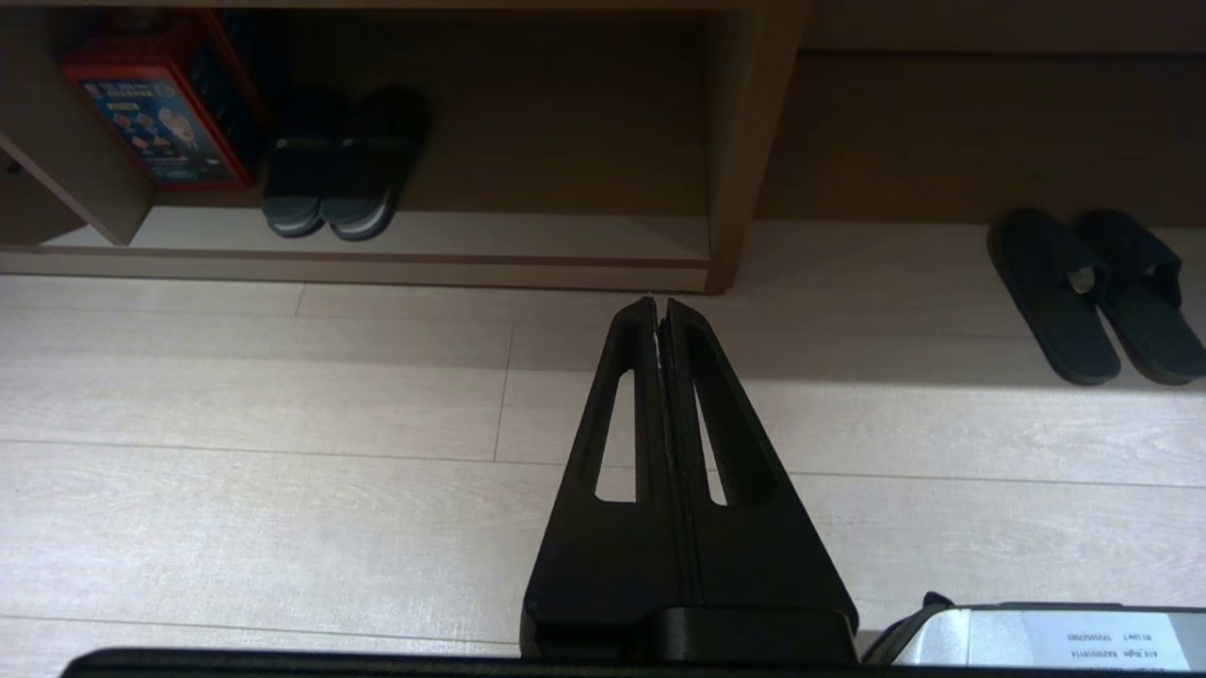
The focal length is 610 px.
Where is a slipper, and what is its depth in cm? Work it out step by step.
Location: (1052, 271)
Opposite edges: (1018, 211), (1113, 376)
Span in pixels = √((1113 − 1018)² + (376 − 211)²) = 190 px
Real span ≈ 25.6 cm
Depth = focal length × real span ÷ span in pixels = 610 × 25.6 ÷ 190 = 82.2 cm
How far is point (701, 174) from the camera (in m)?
0.853
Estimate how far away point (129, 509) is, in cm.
71.3
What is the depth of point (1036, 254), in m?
0.827
